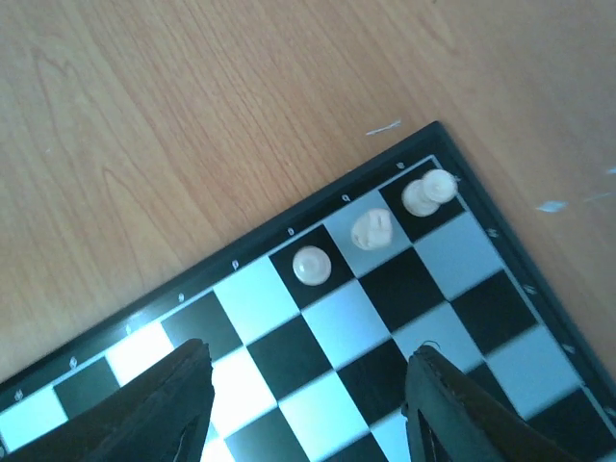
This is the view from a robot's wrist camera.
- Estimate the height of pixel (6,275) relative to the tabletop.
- 0 mm
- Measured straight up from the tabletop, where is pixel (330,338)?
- 17 mm
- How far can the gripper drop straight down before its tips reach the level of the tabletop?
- 103 mm
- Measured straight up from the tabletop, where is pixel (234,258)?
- 17 mm
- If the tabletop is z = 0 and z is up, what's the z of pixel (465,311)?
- 16 mm
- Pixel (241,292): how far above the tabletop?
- 17 mm
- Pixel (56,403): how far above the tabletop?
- 16 mm
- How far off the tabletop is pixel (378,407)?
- 17 mm
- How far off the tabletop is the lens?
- 201 mm
